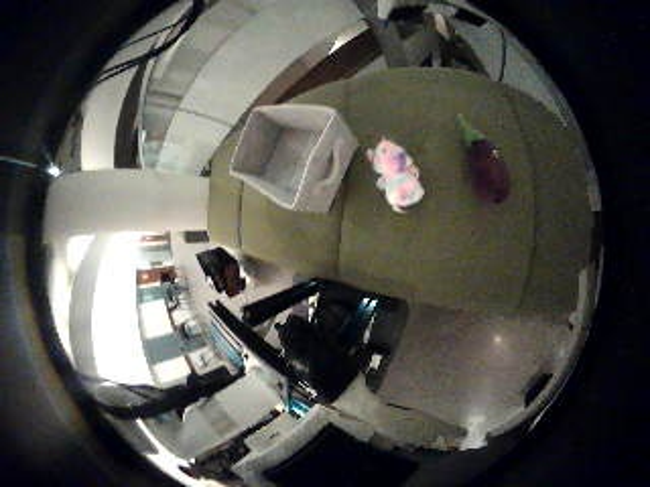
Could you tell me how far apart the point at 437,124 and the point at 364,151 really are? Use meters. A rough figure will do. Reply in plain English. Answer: Close to 0.22 meters.
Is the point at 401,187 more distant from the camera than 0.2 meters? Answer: yes
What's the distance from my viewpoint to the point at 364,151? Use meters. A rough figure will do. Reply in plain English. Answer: Roughly 0.39 meters from the viewpoint.
